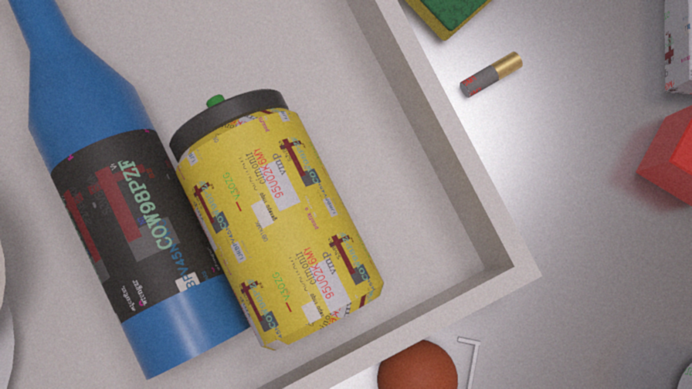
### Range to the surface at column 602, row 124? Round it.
Approximately 0.56 m

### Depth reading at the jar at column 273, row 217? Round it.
Approximately 0.42 m

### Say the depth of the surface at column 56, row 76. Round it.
Approximately 0.46 m

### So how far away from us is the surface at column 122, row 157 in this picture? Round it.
Approximately 0.45 m

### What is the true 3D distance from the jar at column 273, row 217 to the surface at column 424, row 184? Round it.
Approximately 0.16 m

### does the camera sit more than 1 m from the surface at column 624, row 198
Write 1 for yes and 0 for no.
0

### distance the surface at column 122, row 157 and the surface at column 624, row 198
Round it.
Approximately 0.38 m

